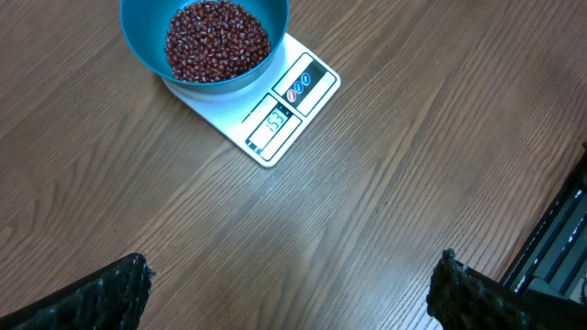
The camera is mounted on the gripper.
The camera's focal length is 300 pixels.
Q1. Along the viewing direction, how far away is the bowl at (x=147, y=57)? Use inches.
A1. 12.0 in

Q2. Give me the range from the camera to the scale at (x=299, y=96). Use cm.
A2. 37.3 cm

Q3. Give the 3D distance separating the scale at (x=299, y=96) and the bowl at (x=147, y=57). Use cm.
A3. 17.4 cm

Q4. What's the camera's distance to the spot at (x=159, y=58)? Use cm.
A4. 33.4 cm

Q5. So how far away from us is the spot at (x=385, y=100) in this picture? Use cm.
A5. 39.7 cm

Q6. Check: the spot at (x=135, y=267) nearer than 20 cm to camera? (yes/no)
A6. Yes

